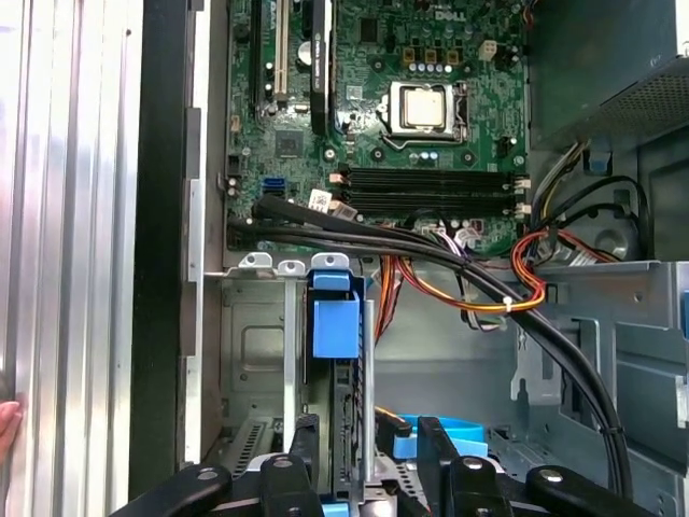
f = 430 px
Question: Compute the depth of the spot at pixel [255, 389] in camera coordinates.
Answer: Close to 339 millimetres.

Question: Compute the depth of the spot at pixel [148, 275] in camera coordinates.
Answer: Close to 174 millimetres.

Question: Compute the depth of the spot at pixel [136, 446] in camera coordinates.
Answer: Close to 170 millimetres.

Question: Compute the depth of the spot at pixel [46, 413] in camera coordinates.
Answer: Close to 333 millimetres.

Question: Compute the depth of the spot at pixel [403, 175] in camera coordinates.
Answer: Close to 338 millimetres.

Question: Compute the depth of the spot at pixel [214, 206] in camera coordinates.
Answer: Close to 300 millimetres.

